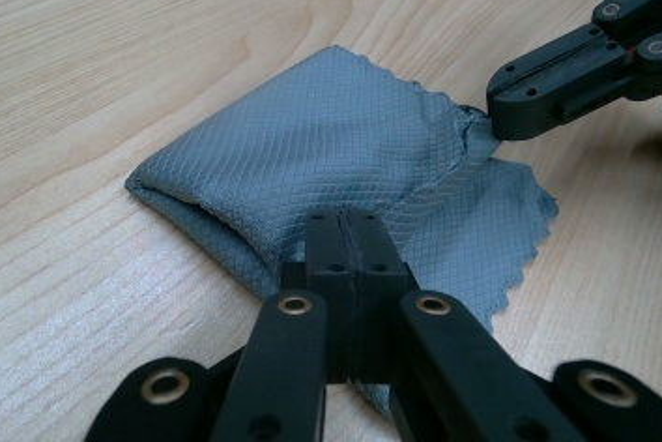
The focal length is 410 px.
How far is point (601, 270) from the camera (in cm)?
16.3
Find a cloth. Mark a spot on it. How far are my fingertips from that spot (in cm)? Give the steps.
Where the fingertips would meet: pixel (334, 244), depth ≈ 11.4 cm
Cloth: pixel (315, 152), depth ≈ 13.2 cm
Forward = object depth − fingertip depth = 13.2 − 11.4 = 1.8 cm
Right of the fingertips ≈ -0.5 cm
Down from the fingertips ≈ -2.9 cm
Straight-line distance = √(forward² + right² + down²) = √(1.8² + (-0.5)² + (-2.9)²) = 3.4 cm
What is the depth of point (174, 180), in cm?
11.5
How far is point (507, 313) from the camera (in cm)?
14.4
